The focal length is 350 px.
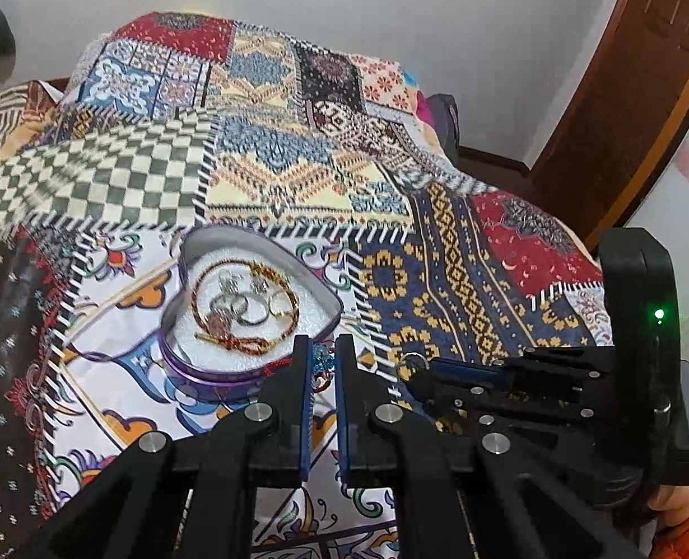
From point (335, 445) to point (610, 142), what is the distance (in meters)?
1.958

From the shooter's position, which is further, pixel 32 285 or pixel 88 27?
pixel 88 27

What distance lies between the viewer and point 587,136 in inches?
57.27

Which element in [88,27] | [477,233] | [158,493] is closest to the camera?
[158,493]

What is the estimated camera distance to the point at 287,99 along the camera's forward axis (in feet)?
1.785

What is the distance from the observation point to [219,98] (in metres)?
0.477

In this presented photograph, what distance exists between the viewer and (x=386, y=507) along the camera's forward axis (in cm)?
14.8

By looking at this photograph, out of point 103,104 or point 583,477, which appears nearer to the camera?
point 583,477

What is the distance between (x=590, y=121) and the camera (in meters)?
1.417

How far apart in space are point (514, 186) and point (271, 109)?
5.969 feet

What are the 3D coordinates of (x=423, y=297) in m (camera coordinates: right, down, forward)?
(0.063, 0.015, 0.270)

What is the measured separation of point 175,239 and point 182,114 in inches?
12.08

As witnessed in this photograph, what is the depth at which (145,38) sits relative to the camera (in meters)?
0.426

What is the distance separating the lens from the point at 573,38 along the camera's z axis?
1292 mm

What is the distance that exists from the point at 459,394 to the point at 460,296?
138mm

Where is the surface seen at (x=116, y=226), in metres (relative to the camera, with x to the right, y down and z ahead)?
(-0.162, -0.036, 0.205)

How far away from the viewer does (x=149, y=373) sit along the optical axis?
15.6cm
